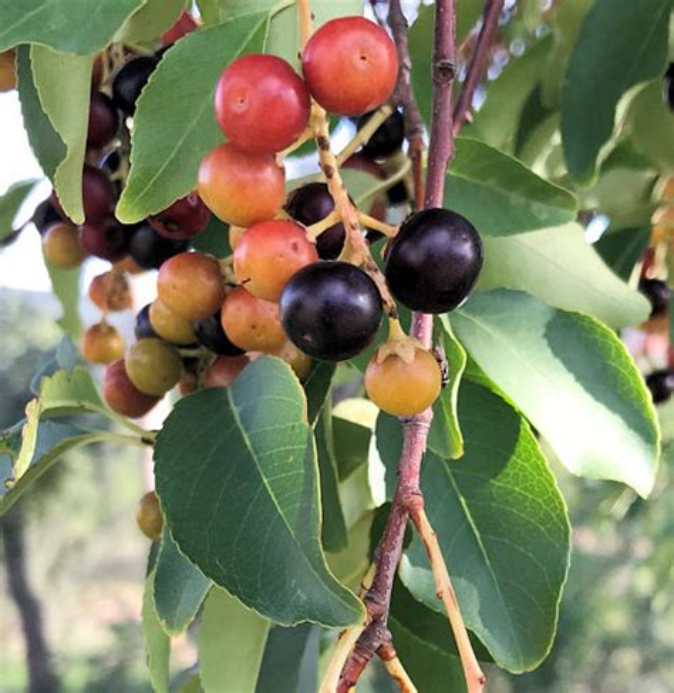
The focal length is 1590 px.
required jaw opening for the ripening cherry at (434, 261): 1 cm.
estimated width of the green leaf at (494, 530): 2 cm.
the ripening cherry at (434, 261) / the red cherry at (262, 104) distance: 2 cm.
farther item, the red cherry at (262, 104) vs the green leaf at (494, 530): The green leaf.
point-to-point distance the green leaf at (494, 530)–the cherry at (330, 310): 4 cm.
